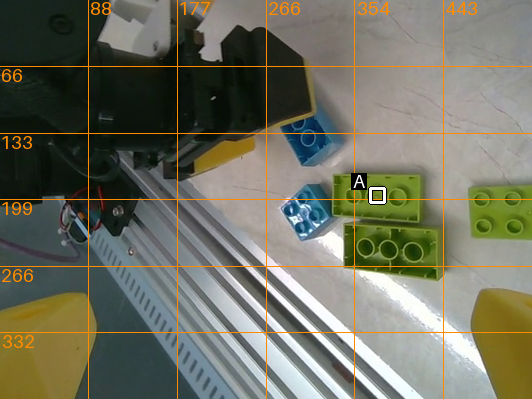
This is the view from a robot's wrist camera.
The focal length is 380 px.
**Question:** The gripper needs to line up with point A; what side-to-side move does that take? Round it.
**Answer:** 7 cm right, more or less.

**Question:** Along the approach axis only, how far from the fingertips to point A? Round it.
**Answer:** Around 17 cm forward.

